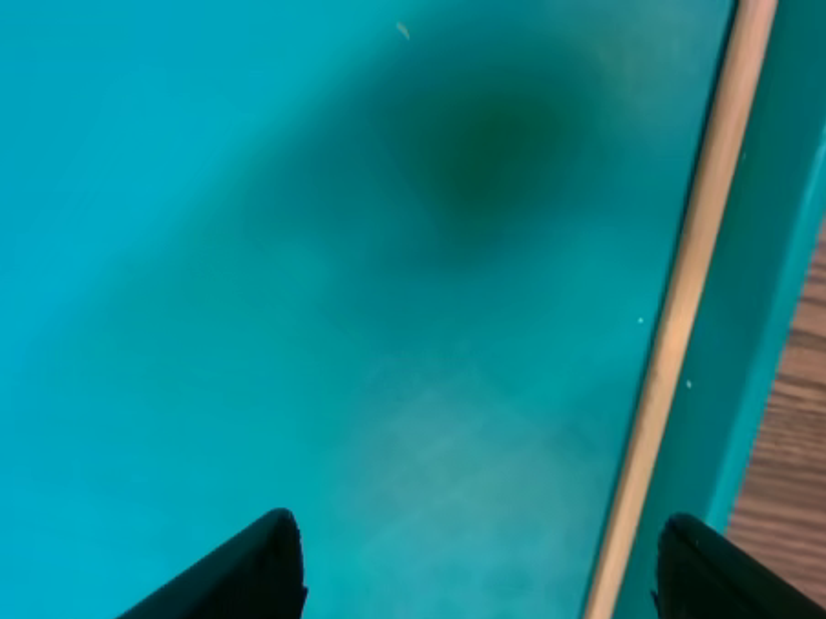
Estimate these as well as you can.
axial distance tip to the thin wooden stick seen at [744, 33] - 6 centimetres
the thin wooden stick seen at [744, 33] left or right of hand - Right
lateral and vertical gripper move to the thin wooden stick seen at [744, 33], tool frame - 5 centimetres to the right; 8 centimetres up
